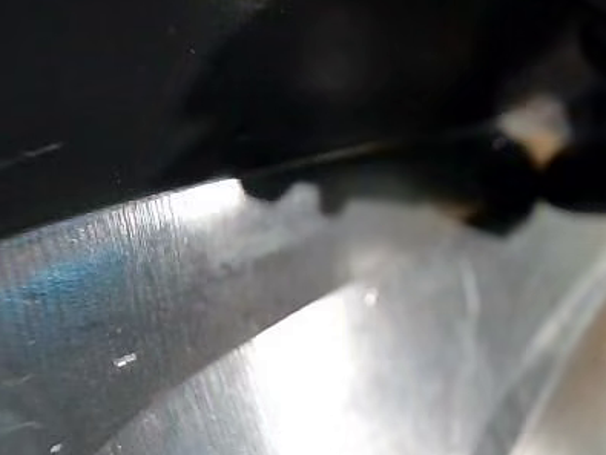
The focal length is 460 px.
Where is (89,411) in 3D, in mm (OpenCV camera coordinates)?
(-33, 29, 74)

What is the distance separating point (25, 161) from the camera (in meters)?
0.11

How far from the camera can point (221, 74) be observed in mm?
112

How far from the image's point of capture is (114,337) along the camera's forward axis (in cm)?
8.5

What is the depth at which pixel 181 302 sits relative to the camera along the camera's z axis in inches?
3.98

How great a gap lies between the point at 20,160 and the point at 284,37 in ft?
0.22

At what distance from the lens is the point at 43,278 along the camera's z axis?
3.89 inches

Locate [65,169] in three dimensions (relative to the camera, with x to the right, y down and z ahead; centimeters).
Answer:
(-5.4, -1.3, 11.2)

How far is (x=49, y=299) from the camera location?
0.295 ft

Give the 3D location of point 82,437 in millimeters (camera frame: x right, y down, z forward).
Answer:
(-34, 33, 74)

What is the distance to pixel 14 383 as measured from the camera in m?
0.08

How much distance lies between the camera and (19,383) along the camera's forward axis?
0.248 feet

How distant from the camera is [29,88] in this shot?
103 millimetres
